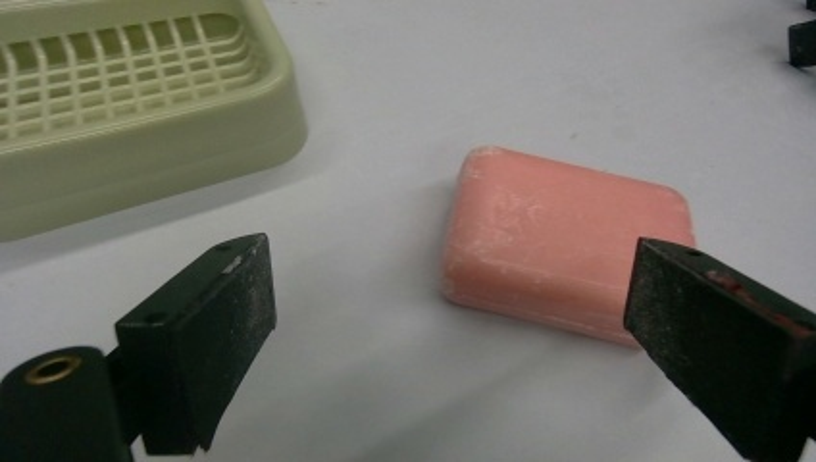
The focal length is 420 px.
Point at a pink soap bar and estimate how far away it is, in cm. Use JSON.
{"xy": [551, 218], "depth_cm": 12.4}
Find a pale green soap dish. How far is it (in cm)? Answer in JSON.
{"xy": [91, 62], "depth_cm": 16.8}
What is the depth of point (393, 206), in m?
0.159
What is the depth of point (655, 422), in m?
0.124
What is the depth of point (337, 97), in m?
0.189
